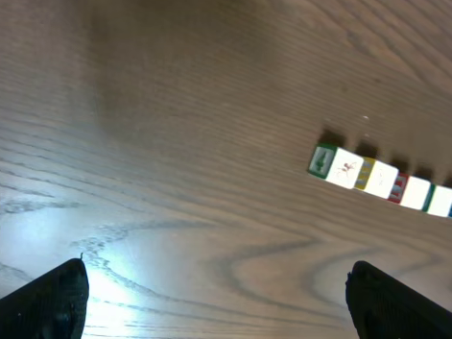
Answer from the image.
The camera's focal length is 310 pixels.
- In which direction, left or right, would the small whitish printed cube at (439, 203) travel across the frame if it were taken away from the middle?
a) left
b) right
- b
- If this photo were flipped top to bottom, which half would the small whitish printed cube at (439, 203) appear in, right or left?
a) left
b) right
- b
